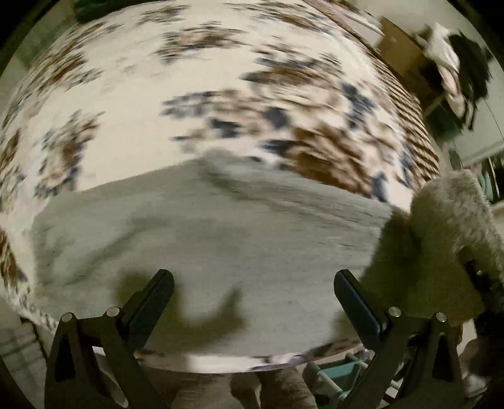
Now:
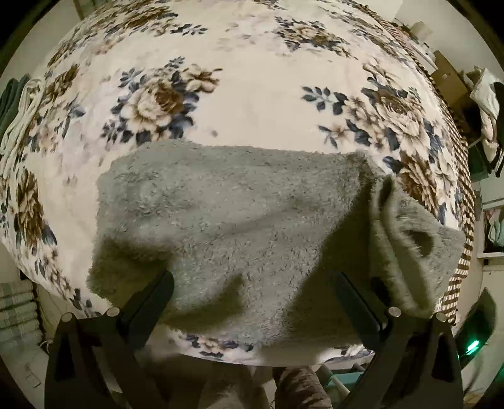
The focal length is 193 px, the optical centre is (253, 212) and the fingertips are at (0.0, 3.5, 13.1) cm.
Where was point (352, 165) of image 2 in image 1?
[199, 169]
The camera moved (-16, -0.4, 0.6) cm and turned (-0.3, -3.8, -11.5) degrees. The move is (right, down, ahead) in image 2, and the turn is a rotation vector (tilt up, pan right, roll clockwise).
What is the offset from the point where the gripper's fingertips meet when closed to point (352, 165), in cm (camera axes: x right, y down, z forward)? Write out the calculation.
In image 1: (199, 169)
Lens distortion: too large to triangulate
Depth by eye ≈ 22.1 cm
Right of the camera ≈ 12.9 cm
Down from the camera ≈ -6.1 cm
From the fingertips = (right, down, depth) - fingertips = (12.9, -6.1, 22.1) - (0.0, 3.5, 13.1) = (12.9, -9.6, 9.0) cm
Between the fingers? no
